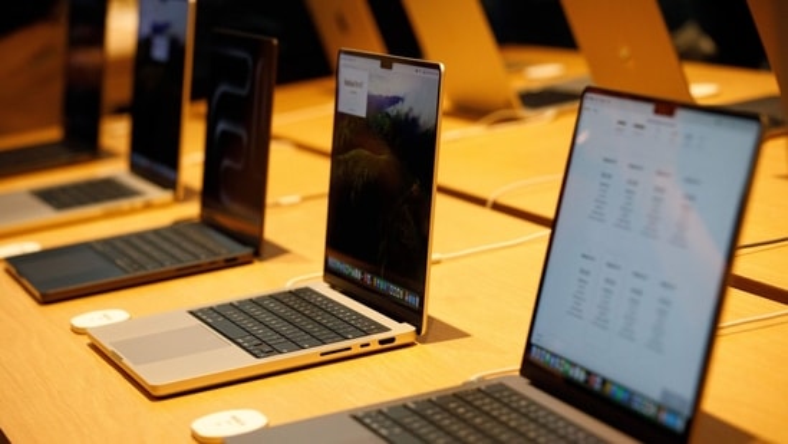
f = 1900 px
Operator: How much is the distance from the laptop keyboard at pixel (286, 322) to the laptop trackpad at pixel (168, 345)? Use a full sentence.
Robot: The distance of the laptop keyboard at pixel (286, 322) from the laptop trackpad at pixel (168, 345) is about 0.3 ft.
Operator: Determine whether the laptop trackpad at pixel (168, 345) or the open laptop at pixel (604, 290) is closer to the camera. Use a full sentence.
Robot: Between the laptop trackpad at pixel (168, 345) and the open laptop at pixel (604, 290), the lens is nearest to the open laptop.
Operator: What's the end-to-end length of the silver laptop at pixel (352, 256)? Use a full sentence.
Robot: The longest measurement of the silver laptop at pixel (352, 256) is around 1.1 ft.
